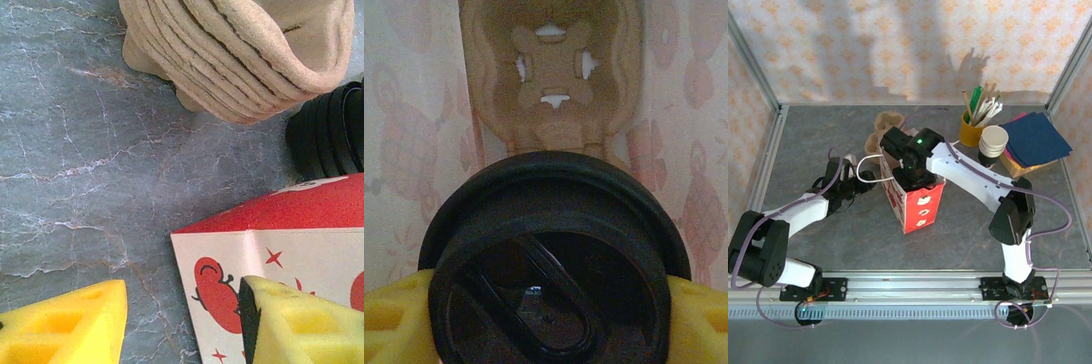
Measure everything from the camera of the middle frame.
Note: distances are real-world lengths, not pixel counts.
what is distance between the spot at [503, 334] and the spot at [417, 338]
No need to be exact. roughly 23mm
What's the distance from my viewpoint to the lidded coffee located at [551, 266]? No need to be exact. roughly 77mm
Could you estimate how far the spot at [417, 338] is from the camera? No need to be exact. roughly 71mm
